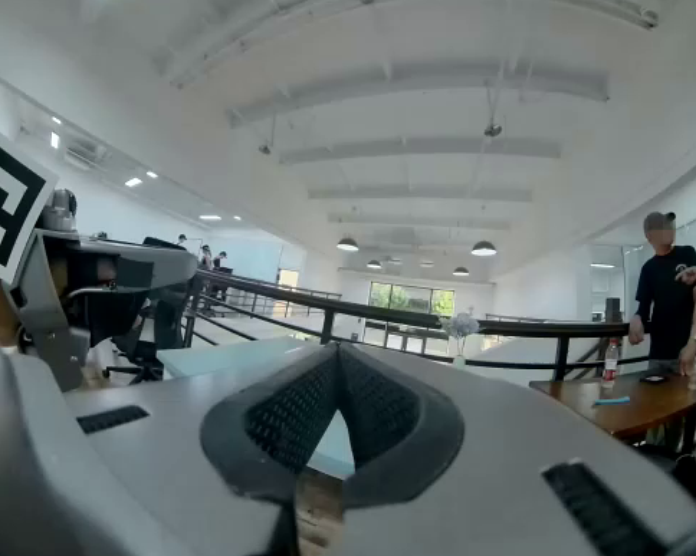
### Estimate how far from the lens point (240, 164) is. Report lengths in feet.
11.5 feet

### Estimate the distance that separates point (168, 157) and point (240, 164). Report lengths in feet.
4.4 feet

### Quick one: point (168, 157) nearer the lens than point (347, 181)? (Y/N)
Y

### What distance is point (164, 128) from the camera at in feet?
7.0 feet

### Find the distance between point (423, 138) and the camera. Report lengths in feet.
9.6 feet

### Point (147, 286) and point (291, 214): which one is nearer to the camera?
point (147, 286)

